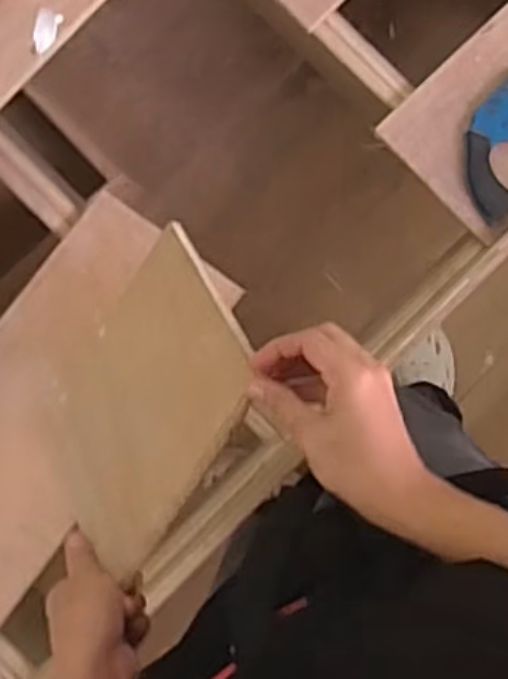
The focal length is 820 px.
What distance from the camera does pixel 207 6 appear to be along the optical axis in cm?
134.8

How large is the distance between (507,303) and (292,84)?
0.53 metres

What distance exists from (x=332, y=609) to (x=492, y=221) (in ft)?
2.00

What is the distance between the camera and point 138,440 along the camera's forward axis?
0.66 m

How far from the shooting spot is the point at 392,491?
48.7 centimetres

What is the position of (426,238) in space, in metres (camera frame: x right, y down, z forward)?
(0.300, -0.175, 1.395)

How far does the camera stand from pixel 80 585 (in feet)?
1.94

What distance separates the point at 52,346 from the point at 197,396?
0.45 m

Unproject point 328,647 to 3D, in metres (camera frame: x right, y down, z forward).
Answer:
(0.040, 0.153, 0.440)

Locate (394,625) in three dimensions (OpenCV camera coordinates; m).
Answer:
(0.072, 0.142, 0.433)

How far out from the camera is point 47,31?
82.3 cm

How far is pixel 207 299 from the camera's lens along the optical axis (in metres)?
0.64

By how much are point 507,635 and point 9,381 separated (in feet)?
2.44

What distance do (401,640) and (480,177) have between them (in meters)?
0.67

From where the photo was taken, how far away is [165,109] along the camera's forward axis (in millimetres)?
1429

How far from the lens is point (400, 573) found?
484 millimetres

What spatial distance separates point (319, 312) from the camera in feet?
4.21

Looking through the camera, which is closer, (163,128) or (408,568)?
(408,568)

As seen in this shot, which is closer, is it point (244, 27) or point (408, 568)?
point (408, 568)

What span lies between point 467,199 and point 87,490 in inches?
21.87
